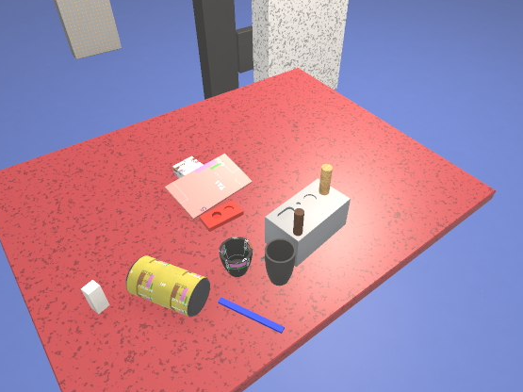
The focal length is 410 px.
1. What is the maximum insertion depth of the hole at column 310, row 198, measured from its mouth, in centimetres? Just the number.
0.3
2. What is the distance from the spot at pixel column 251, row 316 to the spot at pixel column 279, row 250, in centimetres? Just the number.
12.1
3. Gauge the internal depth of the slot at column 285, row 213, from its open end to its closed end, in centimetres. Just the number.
0.6
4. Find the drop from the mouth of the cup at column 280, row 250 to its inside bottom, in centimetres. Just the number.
7.3
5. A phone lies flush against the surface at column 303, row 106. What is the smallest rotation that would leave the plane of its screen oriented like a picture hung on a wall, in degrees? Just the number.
90
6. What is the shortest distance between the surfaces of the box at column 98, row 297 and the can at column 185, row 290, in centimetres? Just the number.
3.4
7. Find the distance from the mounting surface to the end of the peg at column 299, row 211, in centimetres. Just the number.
5.2
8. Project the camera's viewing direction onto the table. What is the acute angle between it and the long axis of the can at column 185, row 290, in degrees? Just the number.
65
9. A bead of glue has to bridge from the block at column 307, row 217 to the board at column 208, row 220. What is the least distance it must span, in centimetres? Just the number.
8.4
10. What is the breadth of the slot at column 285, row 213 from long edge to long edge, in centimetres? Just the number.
1.8
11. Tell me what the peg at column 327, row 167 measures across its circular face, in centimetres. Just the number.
2.1
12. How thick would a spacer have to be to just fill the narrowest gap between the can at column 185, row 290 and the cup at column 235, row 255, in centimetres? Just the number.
3.7
